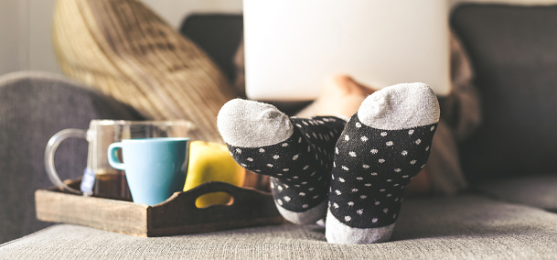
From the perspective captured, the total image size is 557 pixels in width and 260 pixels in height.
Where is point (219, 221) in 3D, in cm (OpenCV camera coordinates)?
(-8, 12, 63)

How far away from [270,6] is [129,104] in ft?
1.17

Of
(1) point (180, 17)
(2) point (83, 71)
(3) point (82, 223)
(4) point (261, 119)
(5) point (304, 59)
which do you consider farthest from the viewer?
(1) point (180, 17)

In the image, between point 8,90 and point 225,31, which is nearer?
point 8,90

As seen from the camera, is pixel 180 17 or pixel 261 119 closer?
pixel 261 119

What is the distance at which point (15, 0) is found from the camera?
1.21 meters

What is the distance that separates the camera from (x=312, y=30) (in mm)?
793

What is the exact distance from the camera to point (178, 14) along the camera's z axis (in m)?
1.58

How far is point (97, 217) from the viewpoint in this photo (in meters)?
0.63

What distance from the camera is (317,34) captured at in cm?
79

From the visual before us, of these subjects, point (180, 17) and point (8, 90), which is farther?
point (180, 17)

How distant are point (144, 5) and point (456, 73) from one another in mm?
837

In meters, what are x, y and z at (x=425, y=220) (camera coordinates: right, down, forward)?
(0.22, 0.13, 0.70)

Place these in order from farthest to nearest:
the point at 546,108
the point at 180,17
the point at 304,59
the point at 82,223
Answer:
the point at 180,17, the point at 546,108, the point at 304,59, the point at 82,223

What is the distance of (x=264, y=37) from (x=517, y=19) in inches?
37.1

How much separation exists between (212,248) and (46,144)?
1.64ft

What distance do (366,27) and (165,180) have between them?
0.43 meters

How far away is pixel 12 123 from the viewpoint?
831 millimetres

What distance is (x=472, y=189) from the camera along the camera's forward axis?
1129 millimetres

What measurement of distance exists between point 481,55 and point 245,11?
809 mm

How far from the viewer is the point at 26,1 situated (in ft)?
4.34

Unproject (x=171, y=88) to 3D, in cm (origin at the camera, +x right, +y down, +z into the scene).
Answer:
(-22, -8, 96)

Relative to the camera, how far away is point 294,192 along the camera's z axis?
0.56 metres
